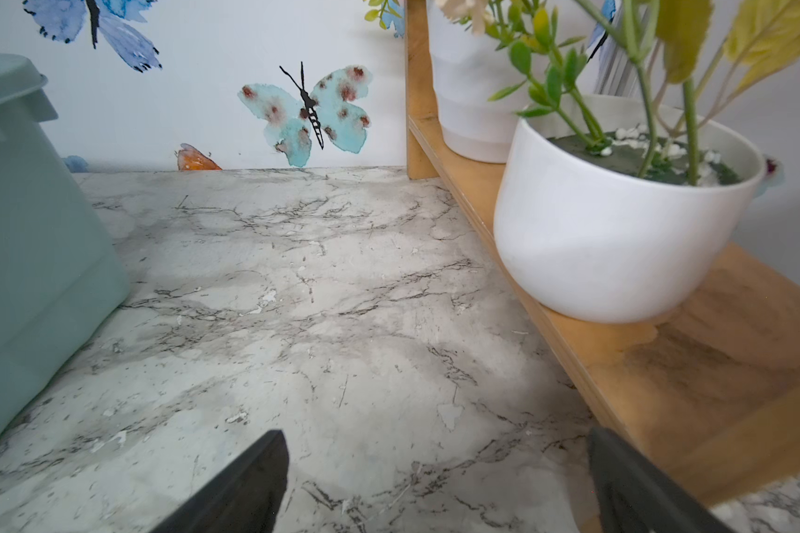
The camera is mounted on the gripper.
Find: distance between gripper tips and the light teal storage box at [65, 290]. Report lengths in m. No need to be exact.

0.25 m

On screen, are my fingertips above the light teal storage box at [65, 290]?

no

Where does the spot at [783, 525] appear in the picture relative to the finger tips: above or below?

below

